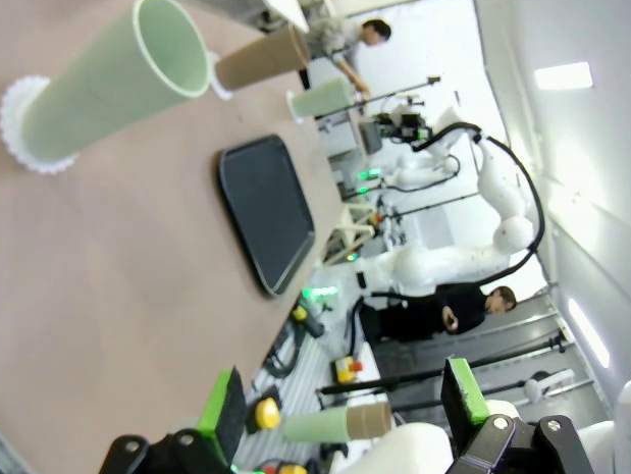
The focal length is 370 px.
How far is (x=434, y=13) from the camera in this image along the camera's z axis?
302.6 centimetres

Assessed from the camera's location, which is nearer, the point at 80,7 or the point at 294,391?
the point at 80,7

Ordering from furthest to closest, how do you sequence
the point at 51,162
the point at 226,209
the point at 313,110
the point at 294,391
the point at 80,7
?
the point at 313,110 > the point at 294,391 > the point at 226,209 > the point at 80,7 > the point at 51,162

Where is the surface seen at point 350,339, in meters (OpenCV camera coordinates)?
(0.126, 0.374, 1.313)

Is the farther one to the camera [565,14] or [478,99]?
[478,99]

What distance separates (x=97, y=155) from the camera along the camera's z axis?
327 millimetres

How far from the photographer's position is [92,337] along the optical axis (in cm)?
27.7

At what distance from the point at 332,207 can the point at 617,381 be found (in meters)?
3.354

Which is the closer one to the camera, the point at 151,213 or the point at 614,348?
the point at 151,213

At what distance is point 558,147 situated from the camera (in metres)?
2.808

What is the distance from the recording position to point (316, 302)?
1120 millimetres

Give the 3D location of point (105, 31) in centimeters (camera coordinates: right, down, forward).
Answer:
(-13.9, -13.8, 19.2)

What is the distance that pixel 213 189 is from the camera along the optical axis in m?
0.532

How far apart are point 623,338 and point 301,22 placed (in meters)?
3.405

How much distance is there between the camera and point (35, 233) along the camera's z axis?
24.3cm

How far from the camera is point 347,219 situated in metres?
2.318

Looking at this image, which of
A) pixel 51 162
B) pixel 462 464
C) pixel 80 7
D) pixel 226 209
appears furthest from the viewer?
pixel 226 209

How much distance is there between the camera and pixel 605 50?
1711 mm

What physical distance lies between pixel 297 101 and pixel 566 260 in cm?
351.2

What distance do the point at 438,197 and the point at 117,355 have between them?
3045 millimetres

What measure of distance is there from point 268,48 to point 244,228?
1.038ft

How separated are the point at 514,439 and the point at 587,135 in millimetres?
3186

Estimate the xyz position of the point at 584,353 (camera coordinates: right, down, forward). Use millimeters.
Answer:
(2790, 1188, 2992)
